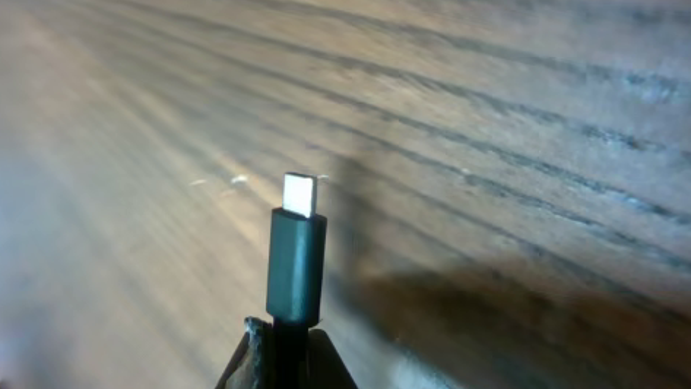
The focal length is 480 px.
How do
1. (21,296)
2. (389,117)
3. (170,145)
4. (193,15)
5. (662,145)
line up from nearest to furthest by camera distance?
(662,145) → (389,117) → (193,15) → (170,145) → (21,296)

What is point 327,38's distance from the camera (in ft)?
0.308

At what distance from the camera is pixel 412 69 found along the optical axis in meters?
0.084

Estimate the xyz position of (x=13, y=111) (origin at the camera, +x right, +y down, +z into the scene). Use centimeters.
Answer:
(-17.4, -4.3, 23.1)

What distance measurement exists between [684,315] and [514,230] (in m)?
0.024

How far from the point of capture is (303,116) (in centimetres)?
10.2

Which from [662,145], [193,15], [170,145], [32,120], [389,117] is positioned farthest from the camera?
[32,120]

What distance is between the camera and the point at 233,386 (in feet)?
0.224

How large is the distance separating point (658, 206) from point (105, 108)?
6.39 inches

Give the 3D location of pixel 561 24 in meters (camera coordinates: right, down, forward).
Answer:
(0.030, -0.024, 0.068)

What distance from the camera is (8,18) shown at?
0.209 m

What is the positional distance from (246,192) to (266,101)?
25mm

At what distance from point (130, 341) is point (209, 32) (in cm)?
13.7

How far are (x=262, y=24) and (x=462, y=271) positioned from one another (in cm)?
6.7

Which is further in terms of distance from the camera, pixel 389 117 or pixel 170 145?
pixel 170 145

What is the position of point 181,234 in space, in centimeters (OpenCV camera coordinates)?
(-5.2, 1.3, 14.6)

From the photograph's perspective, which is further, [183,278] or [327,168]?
[183,278]

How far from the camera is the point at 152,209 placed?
0.155 m

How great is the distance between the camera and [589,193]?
71mm

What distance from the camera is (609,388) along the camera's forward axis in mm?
75

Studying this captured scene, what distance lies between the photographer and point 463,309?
8.8 centimetres

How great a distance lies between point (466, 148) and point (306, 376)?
4.5 cm

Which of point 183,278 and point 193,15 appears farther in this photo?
point 183,278
